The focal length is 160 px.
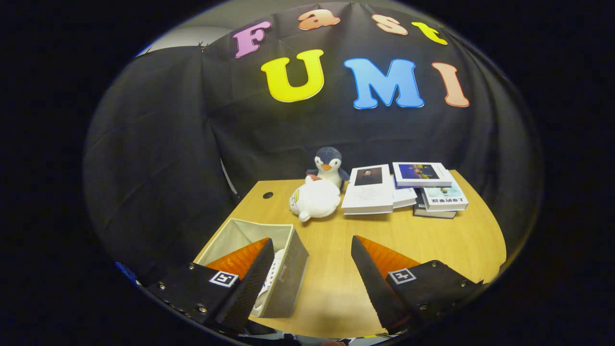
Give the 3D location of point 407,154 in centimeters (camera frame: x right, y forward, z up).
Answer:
(49.5, 70.5, 15.0)

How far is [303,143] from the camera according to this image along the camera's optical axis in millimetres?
819

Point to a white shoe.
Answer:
[274, 269]

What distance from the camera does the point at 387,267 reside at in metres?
0.084

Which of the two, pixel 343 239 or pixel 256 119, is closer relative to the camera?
pixel 343 239

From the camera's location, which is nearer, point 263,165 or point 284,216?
point 284,216

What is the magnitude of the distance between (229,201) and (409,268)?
117.2 centimetres

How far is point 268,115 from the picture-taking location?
29.95 inches

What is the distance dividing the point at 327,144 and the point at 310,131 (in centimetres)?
11.8

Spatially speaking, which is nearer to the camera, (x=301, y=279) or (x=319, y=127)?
(x=301, y=279)

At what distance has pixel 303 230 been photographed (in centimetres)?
52.6

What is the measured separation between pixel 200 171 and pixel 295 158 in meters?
0.602

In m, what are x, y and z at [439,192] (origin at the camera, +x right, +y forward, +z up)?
(0.462, 0.433, -0.055)

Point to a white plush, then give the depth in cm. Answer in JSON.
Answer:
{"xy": [314, 199], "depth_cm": 53.0}

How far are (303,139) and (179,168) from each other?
2.404 feet

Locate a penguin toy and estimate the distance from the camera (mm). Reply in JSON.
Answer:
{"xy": [329, 166], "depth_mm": 589}

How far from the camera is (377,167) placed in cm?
66.1

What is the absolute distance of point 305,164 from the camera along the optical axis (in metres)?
0.884

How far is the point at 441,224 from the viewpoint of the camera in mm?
380

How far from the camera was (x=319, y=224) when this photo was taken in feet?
1.774
